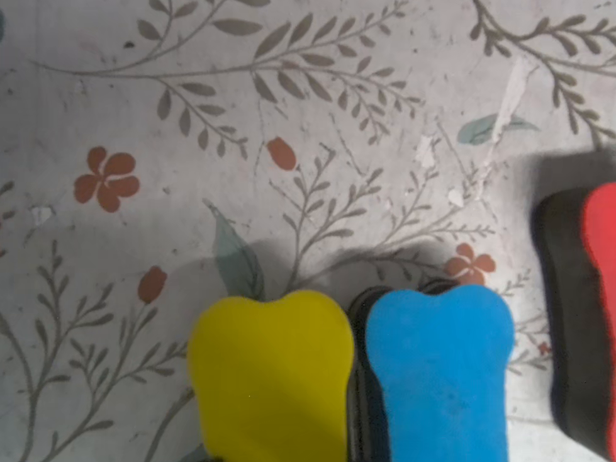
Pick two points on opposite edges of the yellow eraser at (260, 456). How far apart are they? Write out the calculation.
True size ~ 2.8 cm
Edge pixels: (214, 456), (347, 456)
Apparent size = 347 - 214 = 133 px
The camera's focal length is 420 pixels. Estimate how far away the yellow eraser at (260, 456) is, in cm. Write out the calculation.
Distance = focal length * true size / apparent size = 420 * 2.8 / 133 = 8.8 cm
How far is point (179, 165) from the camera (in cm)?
11.4
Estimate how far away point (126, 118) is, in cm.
11.3
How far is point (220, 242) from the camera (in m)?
0.12
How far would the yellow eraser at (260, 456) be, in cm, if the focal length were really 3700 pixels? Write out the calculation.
Distance = focal length * true size / apparent size = 3700 * 2.8 / 133 = 77.9 cm
